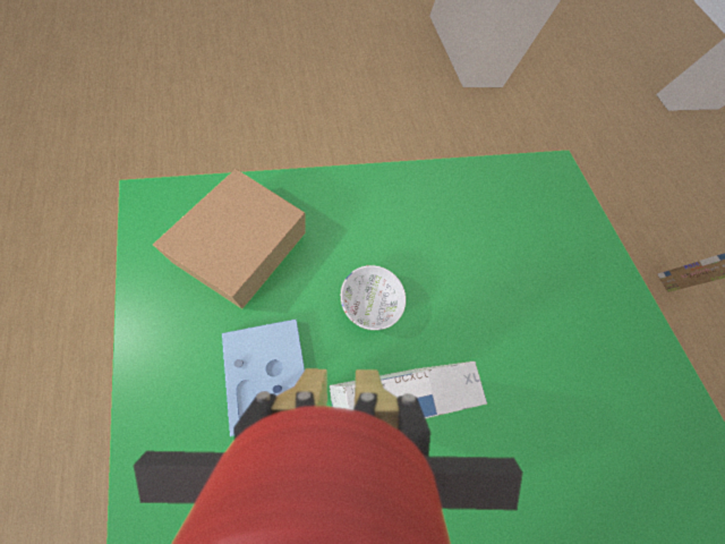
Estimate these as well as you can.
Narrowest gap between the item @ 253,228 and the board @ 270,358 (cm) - 3 centimetres
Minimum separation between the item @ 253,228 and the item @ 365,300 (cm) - 10 centimetres
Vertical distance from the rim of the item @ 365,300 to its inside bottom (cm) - 3 centimetres
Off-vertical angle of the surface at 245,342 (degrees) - 90°
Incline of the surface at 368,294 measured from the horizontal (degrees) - 0°
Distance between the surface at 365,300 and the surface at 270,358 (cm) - 15 centimetres
